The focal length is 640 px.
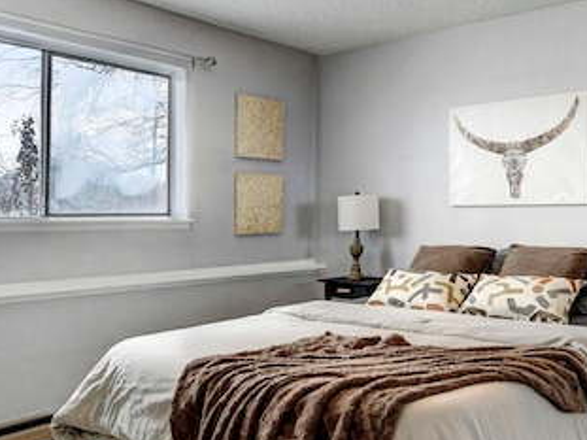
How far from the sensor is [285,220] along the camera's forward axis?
4.81 m

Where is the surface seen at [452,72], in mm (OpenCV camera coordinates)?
(1055, -970, 4198)

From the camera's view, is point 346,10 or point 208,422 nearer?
point 208,422

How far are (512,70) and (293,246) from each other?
2.01 m

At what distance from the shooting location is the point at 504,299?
10.3ft

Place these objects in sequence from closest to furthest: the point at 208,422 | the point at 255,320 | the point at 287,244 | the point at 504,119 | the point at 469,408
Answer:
the point at 469,408 → the point at 208,422 → the point at 255,320 → the point at 504,119 → the point at 287,244

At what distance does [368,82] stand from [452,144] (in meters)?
0.89

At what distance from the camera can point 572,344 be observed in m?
2.29

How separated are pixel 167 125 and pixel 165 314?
118cm

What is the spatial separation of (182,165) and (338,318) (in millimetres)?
1668

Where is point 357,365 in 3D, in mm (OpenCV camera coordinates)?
(213, 473, 2069)

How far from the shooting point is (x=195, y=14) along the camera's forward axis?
13.6 feet

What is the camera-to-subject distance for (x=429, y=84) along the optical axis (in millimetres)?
4324

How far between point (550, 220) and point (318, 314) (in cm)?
159

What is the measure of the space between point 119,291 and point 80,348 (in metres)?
0.36

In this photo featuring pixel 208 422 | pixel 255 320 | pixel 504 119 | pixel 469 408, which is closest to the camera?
pixel 469 408

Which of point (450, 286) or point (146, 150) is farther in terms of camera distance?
point (146, 150)

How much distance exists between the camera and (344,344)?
2.43 meters

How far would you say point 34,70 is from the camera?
143 inches

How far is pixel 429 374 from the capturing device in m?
1.87

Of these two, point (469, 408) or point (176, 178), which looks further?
point (176, 178)

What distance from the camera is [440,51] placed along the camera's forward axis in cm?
427

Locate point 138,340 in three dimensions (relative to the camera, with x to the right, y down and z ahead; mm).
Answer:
(-593, 477, 2619)
